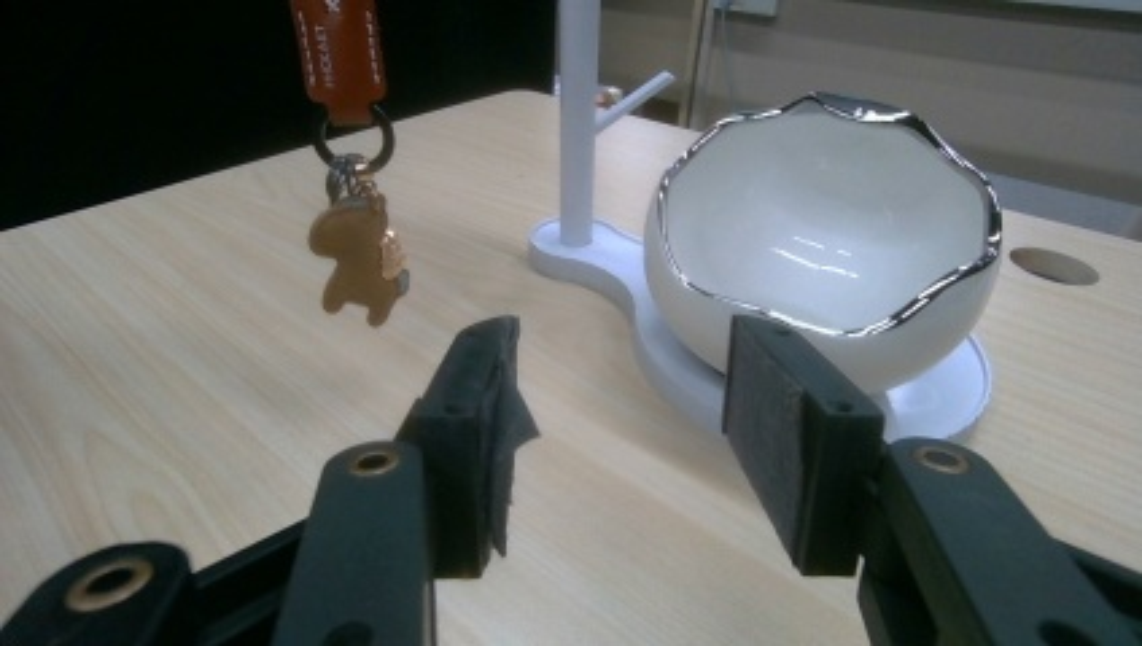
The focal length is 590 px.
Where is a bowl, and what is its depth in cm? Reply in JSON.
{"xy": [825, 227], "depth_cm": 27.2}
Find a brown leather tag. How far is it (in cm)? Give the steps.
Position in the image: (343, 84)
Endpoints: (302, 66), (380, 56)
Apparent span = √((380 − 302)² + (66 − 56)²) = 79 px
Real span ≈ 2.5 cm
Distance = focal length × real span / apparent span = 590 × 2.5 / 79 = 18.7 cm
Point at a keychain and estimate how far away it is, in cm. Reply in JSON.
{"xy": [354, 238], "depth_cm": 21.1}
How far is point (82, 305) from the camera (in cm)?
31.1
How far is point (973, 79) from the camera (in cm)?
126.8
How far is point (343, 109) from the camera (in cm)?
19.1
